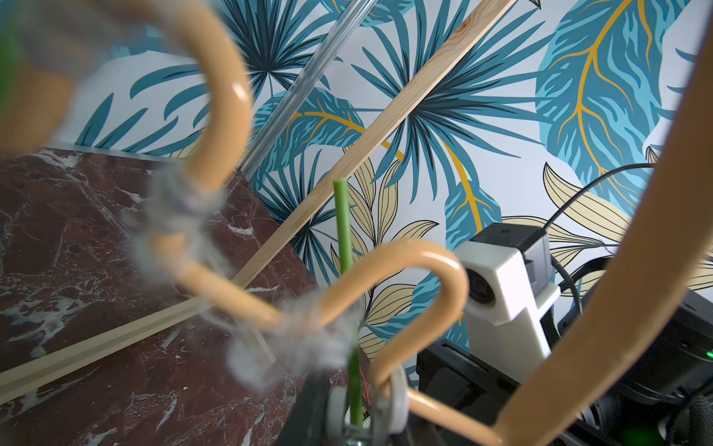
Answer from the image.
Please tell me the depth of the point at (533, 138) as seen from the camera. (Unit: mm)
511 mm

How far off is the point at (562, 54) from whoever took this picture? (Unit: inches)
19.0 in

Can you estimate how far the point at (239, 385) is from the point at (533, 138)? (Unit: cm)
68.0 cm

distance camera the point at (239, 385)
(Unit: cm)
37.7 cm

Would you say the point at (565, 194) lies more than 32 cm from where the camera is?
yes

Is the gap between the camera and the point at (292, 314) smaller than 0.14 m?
yes

